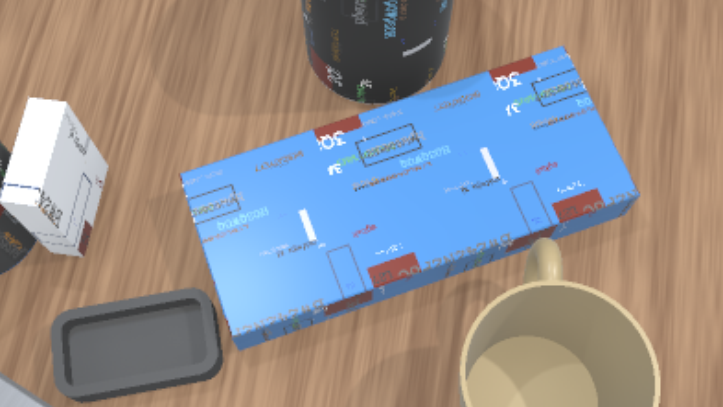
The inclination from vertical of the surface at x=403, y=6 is 0°.
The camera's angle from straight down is 22°.
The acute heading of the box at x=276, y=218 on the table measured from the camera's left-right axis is 20°.
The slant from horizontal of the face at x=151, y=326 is 0°.
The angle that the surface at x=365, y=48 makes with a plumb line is 0°.
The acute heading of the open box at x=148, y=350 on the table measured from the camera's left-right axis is 11°.
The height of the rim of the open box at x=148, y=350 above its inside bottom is 0.011 m.
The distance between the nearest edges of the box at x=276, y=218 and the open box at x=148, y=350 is 0.005 m.
